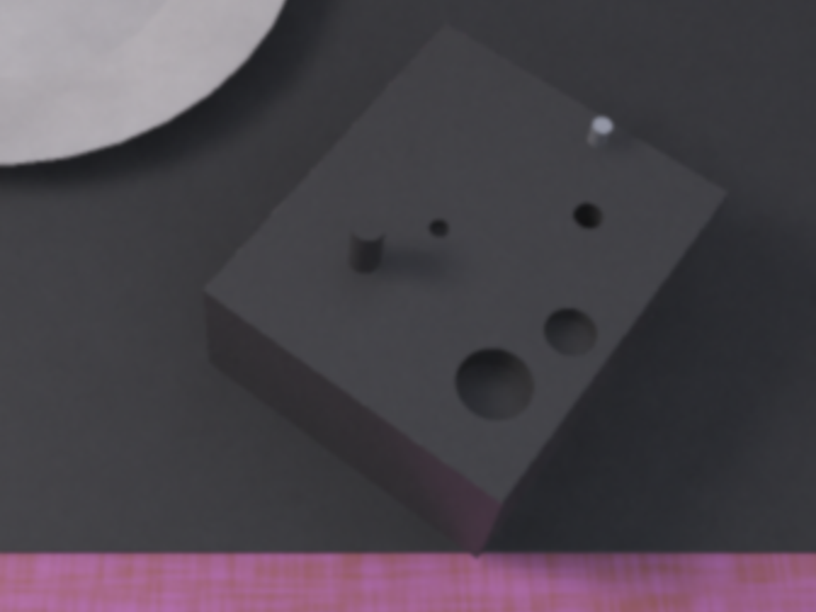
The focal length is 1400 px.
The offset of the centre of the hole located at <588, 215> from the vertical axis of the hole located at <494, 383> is 77 mm.
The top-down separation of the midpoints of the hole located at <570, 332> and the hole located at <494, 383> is 34 mm.
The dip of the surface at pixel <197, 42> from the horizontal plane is 16°.
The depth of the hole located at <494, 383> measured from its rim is 13 mm.
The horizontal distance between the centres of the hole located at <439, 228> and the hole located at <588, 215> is 55 mm.
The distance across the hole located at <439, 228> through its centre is 8 mm.
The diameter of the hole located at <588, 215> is 11 mm.
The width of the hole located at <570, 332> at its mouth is 19 mm.
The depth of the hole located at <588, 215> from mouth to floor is 16 mm.
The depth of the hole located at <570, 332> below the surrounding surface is 8 mm.
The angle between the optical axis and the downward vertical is 27°.
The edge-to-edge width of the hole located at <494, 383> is 27 mm.
